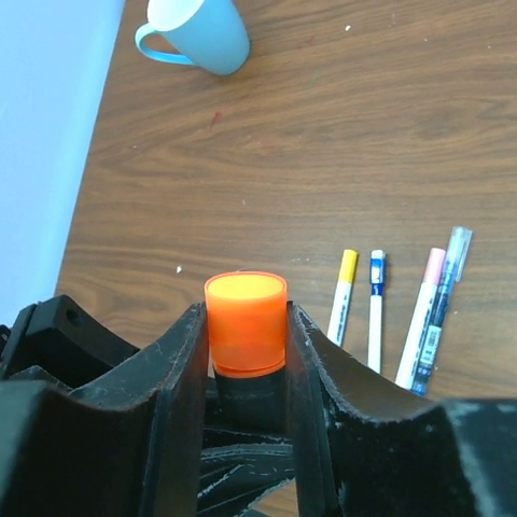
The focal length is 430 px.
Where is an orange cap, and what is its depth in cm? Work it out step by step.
Position in the image: (246, 301)
Opposite edges: (246, 271), (246, 377)
Size in the image = 377 − 271 = 106 px
Physical size ≈ 3.5 cm
Depth = focal length × physical size ÷ size in the image = 430 × 3.5 ÷ 106 = 14.2 cm
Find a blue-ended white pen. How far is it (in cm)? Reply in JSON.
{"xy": [377, 266], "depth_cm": 36.6}
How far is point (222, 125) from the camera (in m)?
0.510
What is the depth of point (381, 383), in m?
0.082
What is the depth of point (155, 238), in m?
0.525
